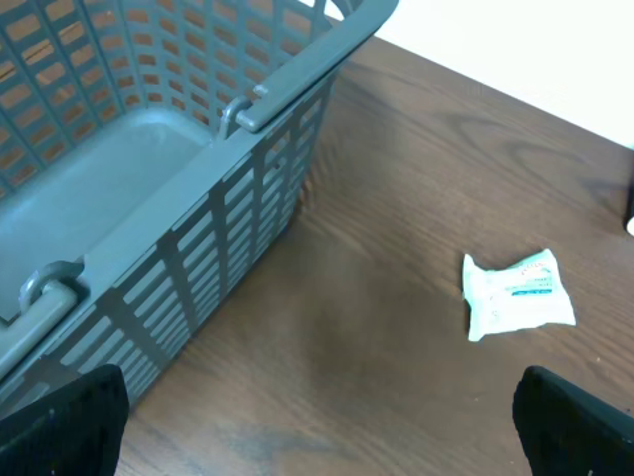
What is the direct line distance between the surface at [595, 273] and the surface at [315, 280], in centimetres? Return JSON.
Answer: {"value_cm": 32.6}
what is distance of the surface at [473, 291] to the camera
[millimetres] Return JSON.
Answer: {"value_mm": 427}
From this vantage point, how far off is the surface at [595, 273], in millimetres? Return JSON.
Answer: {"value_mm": 490}
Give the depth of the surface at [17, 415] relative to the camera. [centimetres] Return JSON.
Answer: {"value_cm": 6.9}
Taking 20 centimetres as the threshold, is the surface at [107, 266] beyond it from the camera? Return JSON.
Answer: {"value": false}
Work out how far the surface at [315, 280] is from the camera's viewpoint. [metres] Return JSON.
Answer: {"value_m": 0.449}
